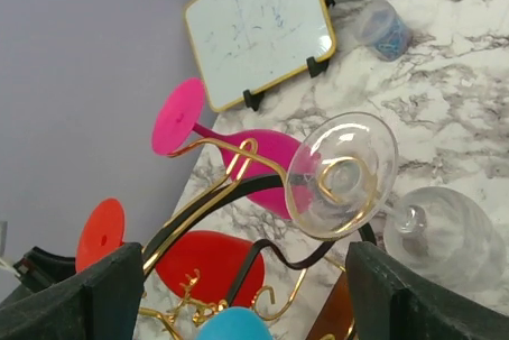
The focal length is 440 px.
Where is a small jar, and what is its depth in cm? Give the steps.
Location: (381, 31)
Opposite edges: (362, 11), (403, 51)
Span in the image = √((403 - 362)² + (51 - 11)²) = 57 px
Real span ≈ 7.6 cm
Depth = focal length × real span / span in the image = 440 × 7.6 / 57 = 58.7 cm
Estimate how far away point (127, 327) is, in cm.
12.9
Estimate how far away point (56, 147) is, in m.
0.78
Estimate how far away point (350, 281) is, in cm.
14.7
